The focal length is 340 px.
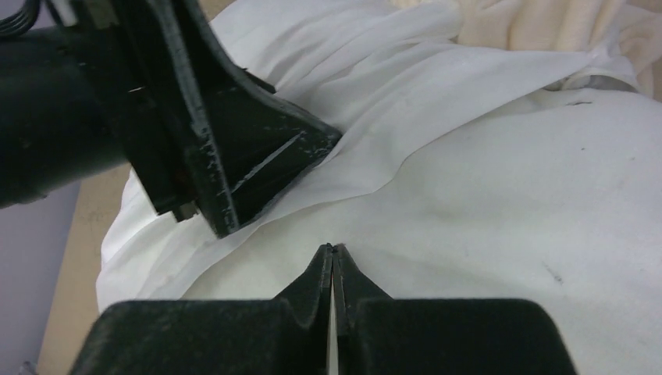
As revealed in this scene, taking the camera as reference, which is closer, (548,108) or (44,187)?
(44,187)

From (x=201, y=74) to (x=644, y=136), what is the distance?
16.2 cm

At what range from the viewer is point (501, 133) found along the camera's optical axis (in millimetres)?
143

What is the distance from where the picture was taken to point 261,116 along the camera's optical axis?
0.461 feet

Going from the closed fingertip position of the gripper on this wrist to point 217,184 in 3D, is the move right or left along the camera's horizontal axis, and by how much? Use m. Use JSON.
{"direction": "left", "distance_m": 0.044}

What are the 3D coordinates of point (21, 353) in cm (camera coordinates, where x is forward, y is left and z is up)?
(60.5, 56.9, -29.0)

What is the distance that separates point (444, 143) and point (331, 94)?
0.231ft

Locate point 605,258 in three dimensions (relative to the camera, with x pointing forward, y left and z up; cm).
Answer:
(11.6, -9.3, -2.3)

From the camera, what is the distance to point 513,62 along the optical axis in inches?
5.85

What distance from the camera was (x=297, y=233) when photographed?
16.6 centimetres

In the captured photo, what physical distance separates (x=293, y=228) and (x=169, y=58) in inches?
3.75

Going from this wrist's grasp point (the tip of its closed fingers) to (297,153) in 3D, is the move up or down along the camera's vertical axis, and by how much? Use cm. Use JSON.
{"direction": "up", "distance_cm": 4.5}

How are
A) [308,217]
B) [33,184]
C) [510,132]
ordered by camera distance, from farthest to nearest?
[308,217] → [510,132] → [33,184]

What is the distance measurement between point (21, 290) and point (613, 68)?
84.7cm

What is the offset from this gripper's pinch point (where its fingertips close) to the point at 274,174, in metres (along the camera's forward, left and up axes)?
(0.015, 0.028, 0.035)

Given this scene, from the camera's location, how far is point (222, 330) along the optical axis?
3.3 cm

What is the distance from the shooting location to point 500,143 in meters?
0.141

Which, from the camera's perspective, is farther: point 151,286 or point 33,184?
point 151,286

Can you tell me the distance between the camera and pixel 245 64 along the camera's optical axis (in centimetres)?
23.3

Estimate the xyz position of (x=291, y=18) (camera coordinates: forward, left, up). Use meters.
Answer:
(0.230, 0.031, 0.118)

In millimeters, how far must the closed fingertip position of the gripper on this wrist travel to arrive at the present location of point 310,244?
17

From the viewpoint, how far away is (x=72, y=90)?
0.366ft

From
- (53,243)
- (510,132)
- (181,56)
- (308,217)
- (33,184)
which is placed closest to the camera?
(181,56)

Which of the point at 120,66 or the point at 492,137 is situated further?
the point at 492,137

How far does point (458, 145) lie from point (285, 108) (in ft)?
0.252

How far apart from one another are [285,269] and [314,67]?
120mm

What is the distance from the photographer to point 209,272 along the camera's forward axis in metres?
0.182
